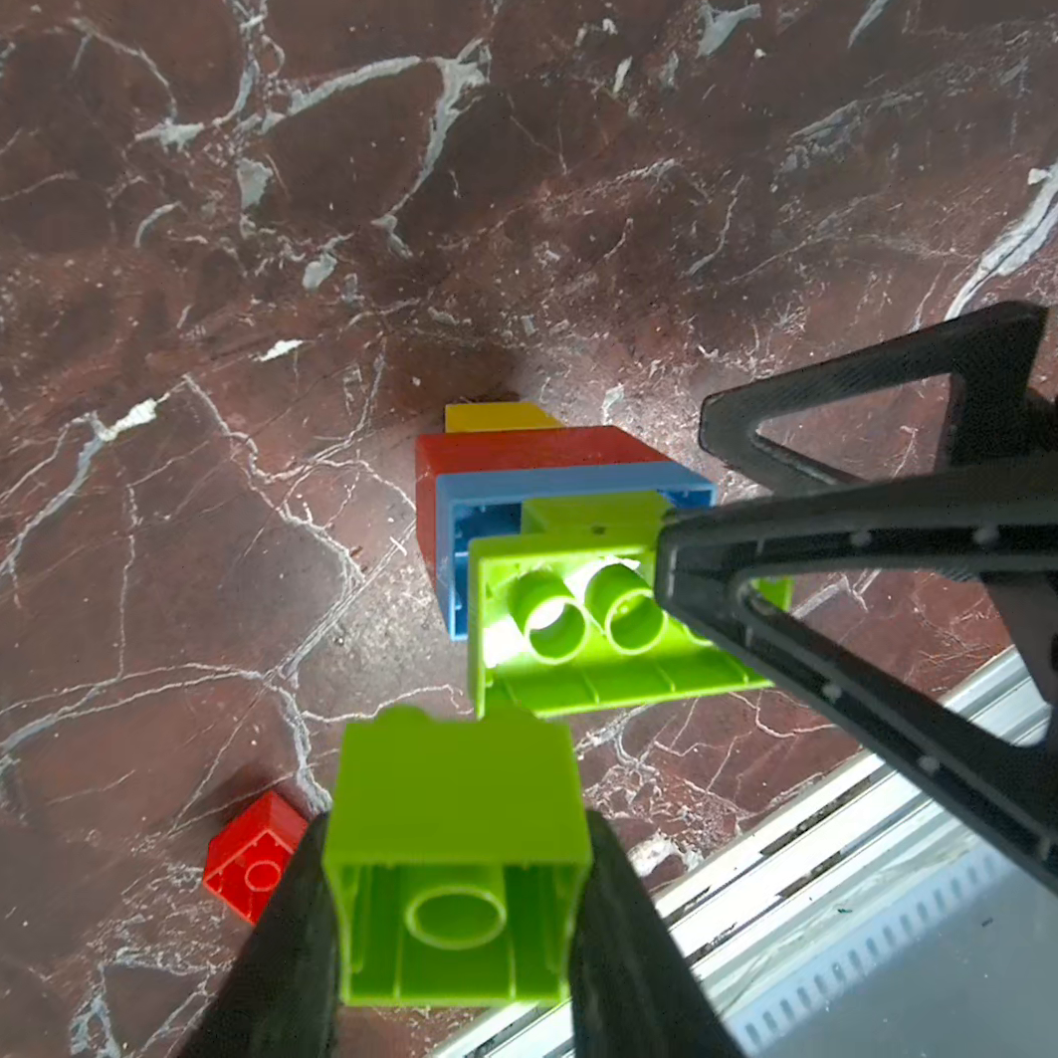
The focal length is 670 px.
**Question:** Compare the small lime-green lego brick at [454, 836] with the blue block: which one is closer to the camera? Answer in a sentence.
**Answer:** Out of the small lime-green lego brick at [454, 836] and the blue block, closest to the camera is the small lime-green lego brick.

**Question:** How wide must the gripper open to fit around the small lime-green lego brick at [454, 836]? Use cm. Answer in a sentence.
**Answer:** For the small lime-green lego brick at [454, 836], the width is 3.2 cm.

**Question:** I want to know how far the small lime-green lego brick at [454, 836] is from the red lego brick at [249, 856]. Use cm. Answer in a sentence.
**Answer:** The distance separating the small lime-green lego brick at [454, 836] and the red lego brick at [249, 856] is roughly 21.3 cm.

